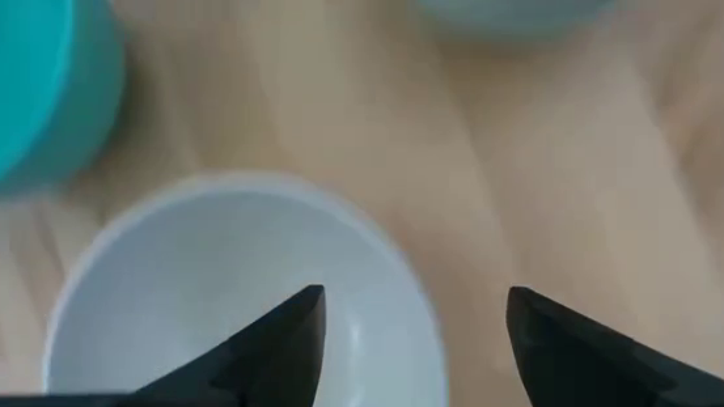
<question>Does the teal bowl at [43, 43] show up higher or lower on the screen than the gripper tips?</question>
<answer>The teal bowl at [43, 43] is higher in the shot.</answer>
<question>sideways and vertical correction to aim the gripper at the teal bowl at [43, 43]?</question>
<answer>19.4 cm left and 7.3 cm up, then it's aligned.</answer>
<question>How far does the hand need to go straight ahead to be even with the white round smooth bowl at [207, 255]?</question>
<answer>10.5 cm.</answer>
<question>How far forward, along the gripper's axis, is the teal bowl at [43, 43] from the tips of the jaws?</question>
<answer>Something like 14.9 cm.</answer>
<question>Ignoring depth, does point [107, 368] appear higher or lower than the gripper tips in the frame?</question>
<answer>In the frame, point [107, 368] appears lower than the gripper tips.</answer>
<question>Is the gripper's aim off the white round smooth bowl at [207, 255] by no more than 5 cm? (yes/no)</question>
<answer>No</answer>
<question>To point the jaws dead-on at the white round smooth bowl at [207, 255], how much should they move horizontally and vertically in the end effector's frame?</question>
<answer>The alignment correction needed for the white round smooth bowl at [207, 255] in the gripper's frame is 10.3 cm left and 3.1 cm down.</answer>
